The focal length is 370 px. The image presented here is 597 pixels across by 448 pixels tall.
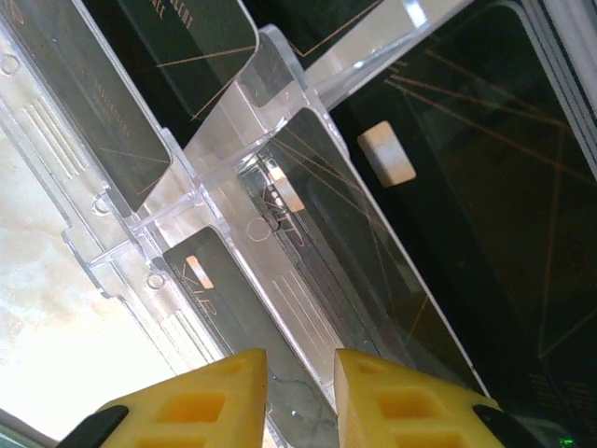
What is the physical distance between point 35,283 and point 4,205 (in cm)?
3.2

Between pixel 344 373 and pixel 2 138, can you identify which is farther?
pixel 2 138

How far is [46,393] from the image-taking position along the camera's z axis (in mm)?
148

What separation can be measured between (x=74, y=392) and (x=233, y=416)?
125mm

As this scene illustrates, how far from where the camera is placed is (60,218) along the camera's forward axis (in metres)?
0.144

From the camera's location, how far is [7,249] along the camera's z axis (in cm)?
14.2

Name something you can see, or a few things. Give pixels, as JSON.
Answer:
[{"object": "clear tray", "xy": [224, 187]}, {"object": "large dark card", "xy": [485, 168]}, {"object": "black card", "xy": [210, 280]}]

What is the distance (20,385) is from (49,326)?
2.7 cm

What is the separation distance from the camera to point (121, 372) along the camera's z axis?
151 millimetres

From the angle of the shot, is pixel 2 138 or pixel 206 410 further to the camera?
pixel 2 138

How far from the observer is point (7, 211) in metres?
0.141

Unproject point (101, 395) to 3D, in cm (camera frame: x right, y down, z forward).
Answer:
(-8.2, 7.0, 15.1)

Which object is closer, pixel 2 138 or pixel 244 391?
pixel 244 391

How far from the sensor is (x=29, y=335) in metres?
0.146

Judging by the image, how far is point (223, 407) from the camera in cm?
6.6

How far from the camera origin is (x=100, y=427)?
5.9cm

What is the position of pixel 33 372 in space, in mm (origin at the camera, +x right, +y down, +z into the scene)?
(-107, 59, 147)
